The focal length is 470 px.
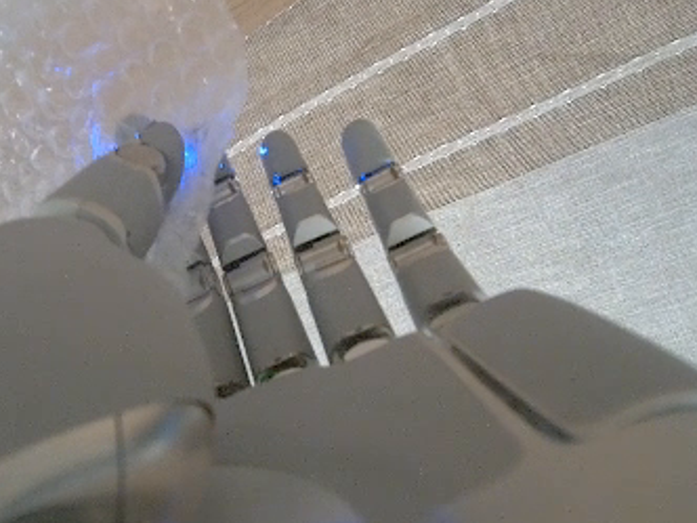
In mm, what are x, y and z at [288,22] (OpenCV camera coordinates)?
(-73, -257, 540)

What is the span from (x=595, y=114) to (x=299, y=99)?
30.2cm

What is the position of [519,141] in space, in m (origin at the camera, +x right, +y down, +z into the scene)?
(0.171, -0.116, 0.547)

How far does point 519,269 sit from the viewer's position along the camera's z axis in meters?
0.572

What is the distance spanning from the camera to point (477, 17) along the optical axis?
52.6cm

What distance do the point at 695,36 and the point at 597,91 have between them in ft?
0.268

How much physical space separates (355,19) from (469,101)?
0.149 metres

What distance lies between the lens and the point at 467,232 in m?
0.570

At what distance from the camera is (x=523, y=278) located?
0.573 metres

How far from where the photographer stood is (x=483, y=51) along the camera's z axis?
532 millimetres

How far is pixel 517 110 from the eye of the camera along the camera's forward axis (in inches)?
21.29

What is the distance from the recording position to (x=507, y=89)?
1.764 ft

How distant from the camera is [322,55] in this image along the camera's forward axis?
54.5cm

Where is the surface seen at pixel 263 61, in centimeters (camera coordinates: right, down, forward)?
(-10.5, -22.1, 55.1)

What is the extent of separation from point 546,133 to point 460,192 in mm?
96

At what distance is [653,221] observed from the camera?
551 millimetres
